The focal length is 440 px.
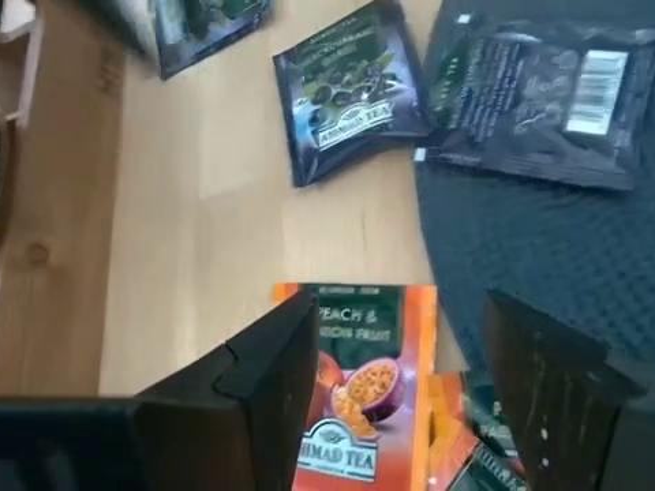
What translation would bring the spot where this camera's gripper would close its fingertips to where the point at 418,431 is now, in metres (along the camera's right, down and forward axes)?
(0.010, 0.041, 0.031)

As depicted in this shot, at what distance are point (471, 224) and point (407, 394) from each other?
0.205 ft

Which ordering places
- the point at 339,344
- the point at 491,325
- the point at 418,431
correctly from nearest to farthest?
the point at 491,325 < the point at 418,431 < the point at 339,344

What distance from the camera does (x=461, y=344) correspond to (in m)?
0.14

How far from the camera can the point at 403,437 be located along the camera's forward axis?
0.461ft

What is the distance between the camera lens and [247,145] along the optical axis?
21.2 cm

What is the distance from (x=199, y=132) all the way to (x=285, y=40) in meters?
0.06

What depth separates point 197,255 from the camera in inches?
8.14

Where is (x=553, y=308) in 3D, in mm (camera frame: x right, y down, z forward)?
(71, 20, 134)

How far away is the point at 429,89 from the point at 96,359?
0.19 meters

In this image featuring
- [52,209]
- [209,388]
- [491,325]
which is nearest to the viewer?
[209,388]

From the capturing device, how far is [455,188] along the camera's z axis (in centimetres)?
15.9

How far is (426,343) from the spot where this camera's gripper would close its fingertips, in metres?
0.04

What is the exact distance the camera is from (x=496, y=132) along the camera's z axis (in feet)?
0.50

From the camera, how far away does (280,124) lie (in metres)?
0.21

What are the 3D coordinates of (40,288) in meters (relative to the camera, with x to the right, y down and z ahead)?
(-0.123, 0.018, 0.199)

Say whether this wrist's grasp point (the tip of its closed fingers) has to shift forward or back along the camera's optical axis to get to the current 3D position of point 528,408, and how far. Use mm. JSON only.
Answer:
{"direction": "back", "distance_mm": 28}

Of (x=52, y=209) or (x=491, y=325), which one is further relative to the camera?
(x=52, y=209)

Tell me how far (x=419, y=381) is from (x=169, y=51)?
0.22m

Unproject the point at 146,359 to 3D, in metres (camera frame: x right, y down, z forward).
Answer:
(-0.080, 0.051, 0.204)

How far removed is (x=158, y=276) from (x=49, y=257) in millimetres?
46

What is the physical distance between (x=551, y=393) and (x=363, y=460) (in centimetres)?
8.8

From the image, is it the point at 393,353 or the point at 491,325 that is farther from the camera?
the point at 393,353

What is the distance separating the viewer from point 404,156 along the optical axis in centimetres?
17.2

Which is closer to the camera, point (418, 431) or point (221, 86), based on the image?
point (418, 431)

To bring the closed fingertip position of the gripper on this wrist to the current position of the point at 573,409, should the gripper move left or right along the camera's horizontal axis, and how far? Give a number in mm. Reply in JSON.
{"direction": "right", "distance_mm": 20}

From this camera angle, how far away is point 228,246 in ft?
0.65
